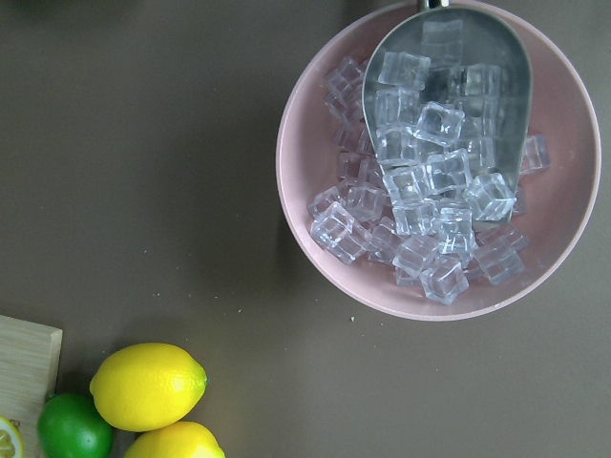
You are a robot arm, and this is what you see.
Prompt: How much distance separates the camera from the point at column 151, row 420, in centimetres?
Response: Its depth is about 34 centimetres.

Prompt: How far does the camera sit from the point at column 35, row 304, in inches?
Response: It's 16 inches away.

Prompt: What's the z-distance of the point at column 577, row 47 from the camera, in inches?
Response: Its depth is about 14 inches.

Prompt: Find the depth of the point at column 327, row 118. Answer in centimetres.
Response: It's about 34 centimetres away.

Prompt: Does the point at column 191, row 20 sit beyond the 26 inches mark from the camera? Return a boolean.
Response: False

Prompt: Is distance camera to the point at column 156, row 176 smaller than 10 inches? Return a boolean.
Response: False

